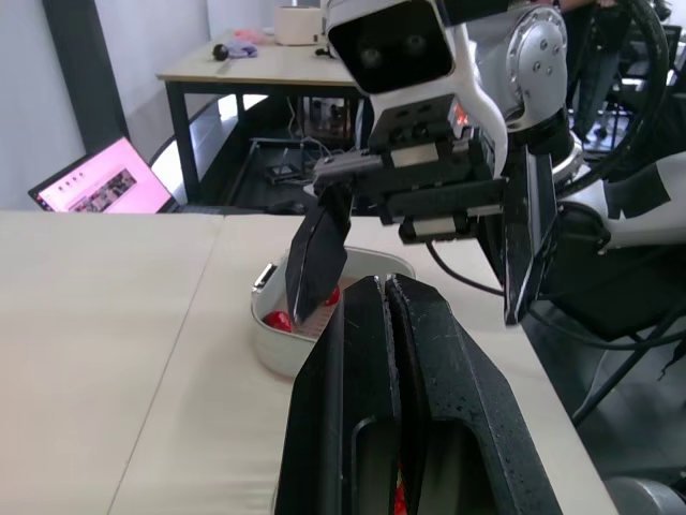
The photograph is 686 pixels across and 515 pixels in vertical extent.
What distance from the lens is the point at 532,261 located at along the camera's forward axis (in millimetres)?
140

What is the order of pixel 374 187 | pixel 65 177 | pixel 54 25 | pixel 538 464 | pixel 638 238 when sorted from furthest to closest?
pixel 54 25
pixel 65 177
pixel 638 238
pixel 374 187
pixel 538 464

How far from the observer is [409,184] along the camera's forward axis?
18.2cm

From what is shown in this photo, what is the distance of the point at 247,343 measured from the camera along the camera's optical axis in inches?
17.64

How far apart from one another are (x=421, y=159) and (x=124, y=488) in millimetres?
335

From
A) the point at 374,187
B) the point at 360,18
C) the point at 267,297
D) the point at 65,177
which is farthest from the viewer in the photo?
the point at 65,177

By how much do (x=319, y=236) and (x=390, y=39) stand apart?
0.08 meters

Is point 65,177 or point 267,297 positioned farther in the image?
point 65,177

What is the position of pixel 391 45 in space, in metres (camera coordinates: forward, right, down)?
(0.156, 0.017, -0.078)

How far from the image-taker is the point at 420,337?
0.07 metres

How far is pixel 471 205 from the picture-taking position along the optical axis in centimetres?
17.7

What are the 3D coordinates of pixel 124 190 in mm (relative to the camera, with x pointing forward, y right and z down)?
(953, -505, -149)

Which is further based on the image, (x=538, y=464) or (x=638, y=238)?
(x=638, y=238)

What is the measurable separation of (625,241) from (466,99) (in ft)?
0.76

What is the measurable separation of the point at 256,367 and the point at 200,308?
115mm

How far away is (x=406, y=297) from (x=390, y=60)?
0.379ft

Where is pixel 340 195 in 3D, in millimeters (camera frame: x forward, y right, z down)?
(190, -3, -27)

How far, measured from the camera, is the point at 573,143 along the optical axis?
291 mm

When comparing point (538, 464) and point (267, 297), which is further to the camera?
point (267, 297)

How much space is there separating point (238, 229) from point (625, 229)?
1.625ft

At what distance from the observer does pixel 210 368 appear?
42.1 cm

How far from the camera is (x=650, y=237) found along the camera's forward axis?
0.32 metres

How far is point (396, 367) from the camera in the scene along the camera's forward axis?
0.212 feet
